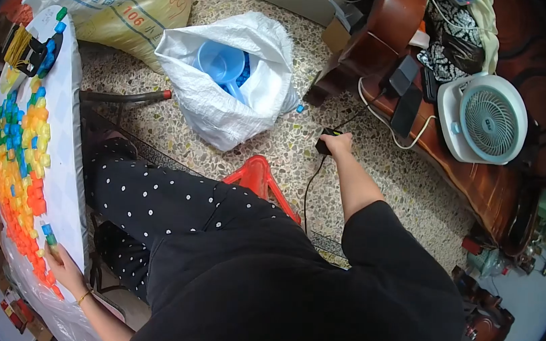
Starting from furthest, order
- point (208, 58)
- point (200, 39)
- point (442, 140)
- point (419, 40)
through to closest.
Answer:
1. point (208, 58)
2. point (200, 39)
3. point (442, 140)
4. point (419, 40)

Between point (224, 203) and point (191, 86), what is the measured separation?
0.316m

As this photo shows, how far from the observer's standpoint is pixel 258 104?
2.008 feet

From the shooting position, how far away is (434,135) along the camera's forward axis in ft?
1.556

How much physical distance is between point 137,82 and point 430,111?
1.116 m

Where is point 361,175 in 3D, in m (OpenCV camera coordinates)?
(0.169, 0.008, 0.371)

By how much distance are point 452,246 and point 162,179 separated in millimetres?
1788

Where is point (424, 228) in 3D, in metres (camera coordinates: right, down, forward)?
(0.894, 0.335, 0.933)

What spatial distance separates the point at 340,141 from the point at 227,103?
0.999 feet

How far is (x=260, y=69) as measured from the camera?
570 millimetres

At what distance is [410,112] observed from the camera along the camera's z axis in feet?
1.995

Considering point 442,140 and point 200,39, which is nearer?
point 442,140

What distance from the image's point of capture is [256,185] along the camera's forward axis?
59.9cm

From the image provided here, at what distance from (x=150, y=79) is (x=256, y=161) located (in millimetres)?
597

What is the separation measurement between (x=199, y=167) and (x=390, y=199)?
881 millimetres

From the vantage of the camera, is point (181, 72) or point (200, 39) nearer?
point (181, 72)

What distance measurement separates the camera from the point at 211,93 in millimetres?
459

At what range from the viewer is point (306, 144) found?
80.9 cm

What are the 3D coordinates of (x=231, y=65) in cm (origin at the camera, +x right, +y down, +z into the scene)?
(-14.1, -35.8, 62.9)

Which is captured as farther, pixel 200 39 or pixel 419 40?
pixel 200 39

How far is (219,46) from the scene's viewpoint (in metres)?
0.608

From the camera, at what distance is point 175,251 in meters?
0.246

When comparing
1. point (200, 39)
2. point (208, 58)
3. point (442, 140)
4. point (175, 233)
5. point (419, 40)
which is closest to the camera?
point (175, 233)
